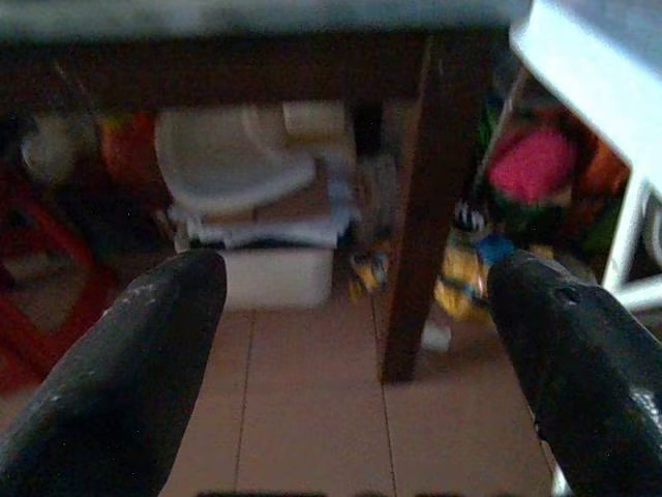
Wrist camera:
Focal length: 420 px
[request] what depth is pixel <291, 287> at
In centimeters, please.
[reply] 91.2
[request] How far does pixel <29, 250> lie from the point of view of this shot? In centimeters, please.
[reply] 89.3
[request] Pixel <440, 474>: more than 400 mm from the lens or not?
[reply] Yes.
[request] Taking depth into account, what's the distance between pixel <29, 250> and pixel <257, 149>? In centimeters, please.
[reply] 52.7
